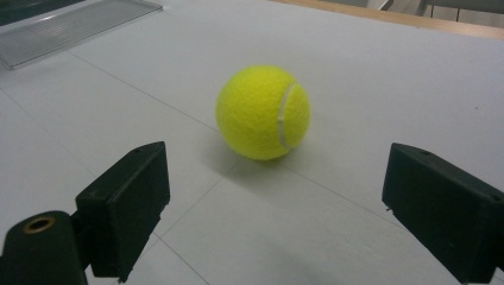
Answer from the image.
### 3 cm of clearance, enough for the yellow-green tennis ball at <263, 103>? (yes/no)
No.

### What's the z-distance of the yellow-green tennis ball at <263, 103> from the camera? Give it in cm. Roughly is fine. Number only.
16

